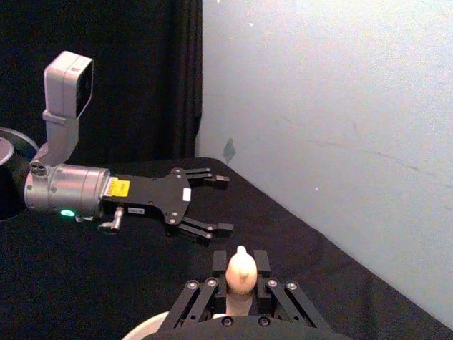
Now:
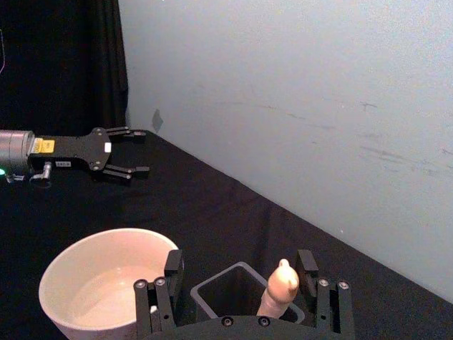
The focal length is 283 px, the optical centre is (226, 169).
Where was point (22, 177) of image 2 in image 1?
[91, 218]
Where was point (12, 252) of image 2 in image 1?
[71, 303]
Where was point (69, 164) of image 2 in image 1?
[142, 211]
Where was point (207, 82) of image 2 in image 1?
[294, 116]
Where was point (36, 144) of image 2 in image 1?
[110, 184]
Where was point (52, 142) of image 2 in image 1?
[127, 183]
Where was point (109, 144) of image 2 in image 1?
[188, 190]
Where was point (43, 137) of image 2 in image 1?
[118, 176]
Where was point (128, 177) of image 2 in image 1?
[208, 236]
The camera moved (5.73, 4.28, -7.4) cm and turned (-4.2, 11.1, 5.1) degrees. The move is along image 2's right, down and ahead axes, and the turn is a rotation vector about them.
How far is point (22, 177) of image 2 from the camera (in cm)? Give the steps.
Same point in image 1: (91, 218)
Lens distortion: small
Without the rotation = (91, 218) rotated by (4.2, -11.1, -5.1) degrees = (23, 217)
Disparity in y = 217 - 177 = 40 px
Pixels from centre = 217 - 169 = 48 px
Depth = (focal length * move down - pixels from centre * move ahead) / disparity = (283 * 4.28 - 48 * (-7.4)) / 40 = (1211.24 - (-355.2)) / 40 = 1566.44 / 40 = 39.2 cm
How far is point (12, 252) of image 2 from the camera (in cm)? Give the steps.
Same point in image 1: (71, 303)
Lens distortion: small
Without the rotation = (71, 303) rotated by (4.2, -11.1, -5.1) degrees = (12, 311)
Disparity in y = 311 - 252 = 59 px
Pixels from centre = 311 - 169 = 142 px
Depth = (focal length * move down - pixels from centre * move ahead) / disparity = (283 * 4.28 - 142 * (-7.4)) / 59 = (1211.24 - (-1050.8)) / 59 = 2262.04 / 59 = 38.3 cm
